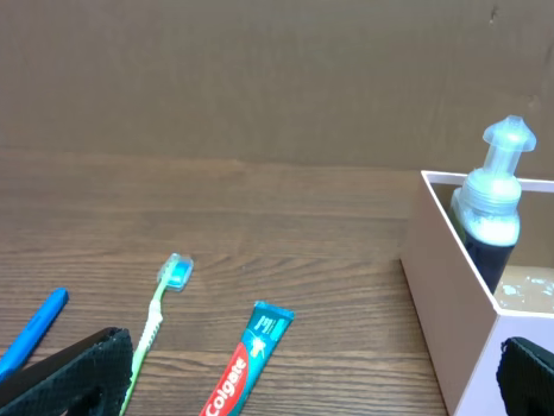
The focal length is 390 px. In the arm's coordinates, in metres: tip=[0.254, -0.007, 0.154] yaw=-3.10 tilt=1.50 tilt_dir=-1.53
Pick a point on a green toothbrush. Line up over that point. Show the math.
Green toothbrush: at (176, 269)
Where the gripper would land: below the image
Gap right in the image ≈ -0.114 m
Gap up in the image ≈ 0.219 m
Image right, in the arm's axes = (cos(yaw), sin(yaw)) = (cos(-3.10), sin(-3.10)) = (-0.999, -0.042)
Image up, in the arm's axes = (-sin(yaw), cos(yaw)) = (0.042, -0.999)
Move = gap right × image right + gap up × image up = -0.114 × (-0.999, -0.042) + 0.219 × (0.042, -0.999) = (0.123, -0.214) m
Goal = tip + move = (0.254, -0.007) + (0.123, -0.214) = (0.377, -0.221) m
Length of the move = √(0.123² + (-0.214)²) = 0.247 m
Lined up already (within 0.02 m)? 0.247 ≥ 0.02, so no
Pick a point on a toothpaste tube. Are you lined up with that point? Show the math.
Toothpaste tube: at (271, 319)
Where the gripper would land: below the image
Gap right in the image ≈ -0.020 m
Gap up in the image ≈ 0.165 m
Image right, in the arm's axes = (cos(yaw), sin(yaw)) = (cos(-3.10), sin(-3.10)) = (-0.999, -0.042)
Image up, in the arm's axes = (-sin(yaw), cos(yaw)) = (0.042, -0.999)
Move = gap right × image right + gap up × image up = -0.020 × (-0.999, -0.042) + 0.165 × (0.042, -0.999) = (0.027, -0.164) m
Goal = tip + move = (0.254, -0.007) + (0.027, -0.164) = (0.281, -0.171) m
Length of the move = √(0.027² + (-0.164)²) = 0.166 m
Lined up (within 0.02 m)? 0.166 ≥ 0.02, so no
